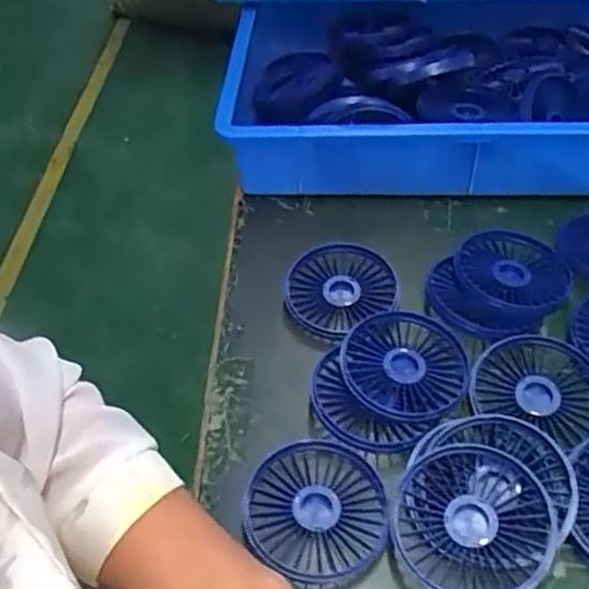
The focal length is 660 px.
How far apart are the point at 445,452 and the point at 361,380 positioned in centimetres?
7.8

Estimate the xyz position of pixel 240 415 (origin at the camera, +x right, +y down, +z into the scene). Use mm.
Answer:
(-37, 84, 458)

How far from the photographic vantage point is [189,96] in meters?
1.840

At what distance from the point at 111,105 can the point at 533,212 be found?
1.728m

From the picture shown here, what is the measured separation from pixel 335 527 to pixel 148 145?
157.3 centimetres

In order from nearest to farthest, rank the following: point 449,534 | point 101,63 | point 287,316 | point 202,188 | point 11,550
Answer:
point 11,550
point 449,534
point 287,316
point 202,188
point 101,63

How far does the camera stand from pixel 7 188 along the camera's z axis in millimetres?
1693

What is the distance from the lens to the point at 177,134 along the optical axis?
178.0 centimetres

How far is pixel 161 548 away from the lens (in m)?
0.330

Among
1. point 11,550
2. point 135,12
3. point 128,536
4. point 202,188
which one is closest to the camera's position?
point 11,550

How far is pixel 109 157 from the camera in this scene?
1.848 metres

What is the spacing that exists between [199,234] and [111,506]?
1.191 m

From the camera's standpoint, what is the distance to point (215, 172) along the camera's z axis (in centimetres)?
160.6

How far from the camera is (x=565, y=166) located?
0.551 meters

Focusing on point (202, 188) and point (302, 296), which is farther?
point (202, 188)

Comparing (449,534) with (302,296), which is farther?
(302,296)

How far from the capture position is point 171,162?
68.18 inches

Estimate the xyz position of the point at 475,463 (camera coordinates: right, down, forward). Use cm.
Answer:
(11.0, 10.3, 40.2)

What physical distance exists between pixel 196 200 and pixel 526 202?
110.3 cm

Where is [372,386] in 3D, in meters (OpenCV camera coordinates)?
(0.053, 0.063, 0.452)

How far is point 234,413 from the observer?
460 mm

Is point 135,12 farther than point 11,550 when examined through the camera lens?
Yes

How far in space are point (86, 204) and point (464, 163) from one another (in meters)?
1.364
